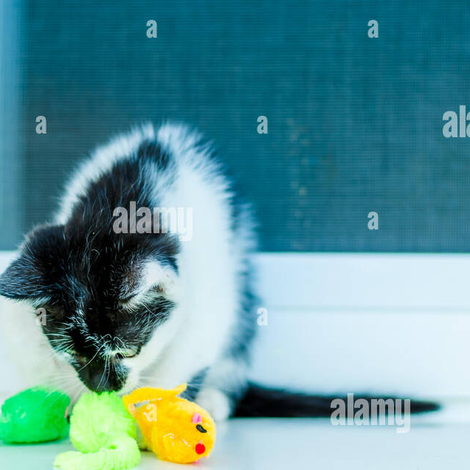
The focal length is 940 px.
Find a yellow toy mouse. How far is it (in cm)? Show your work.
Location: (172, 424)
Opposite edges: (130, 392), (209, 452)
Size in the image = √((209 - 130)² + (452 - 392)²) = 99 px
Physical size ≈ 3.9 cm
Depth = focal length × physical size / size in the image = 940 × 3.9 / 99 = 37.0 cm
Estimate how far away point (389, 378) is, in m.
0.475
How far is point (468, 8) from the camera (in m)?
0.478
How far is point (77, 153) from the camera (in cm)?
50.2
